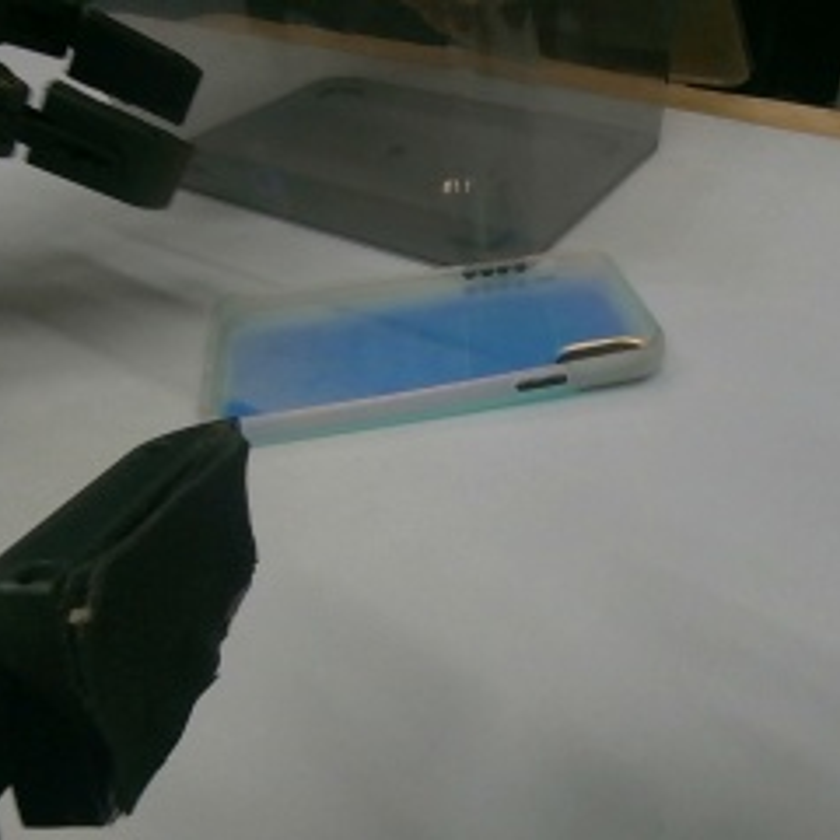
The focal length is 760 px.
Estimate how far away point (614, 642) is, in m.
0.176
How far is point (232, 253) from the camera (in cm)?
31.5
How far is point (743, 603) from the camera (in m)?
0.183
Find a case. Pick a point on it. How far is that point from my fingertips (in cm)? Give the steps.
Where the fingertips would meet: pixel (552, 463), depth: about 11.2 cm
Case: pixel (435, 351), depth: about 26.0 cm
Forward = object depth - fingertip depth = 26.0 - 11.2 = 14.8 cm
Right of the fingertips: about -2.8 cm
Down from the fingertips: about -2.9 cm
Distance = sqrt(forward^2 + right^2 + down^2) = sqrt(14.8^2 + (-2.8)^2 + (-2.9)^2) = 15.3 cm
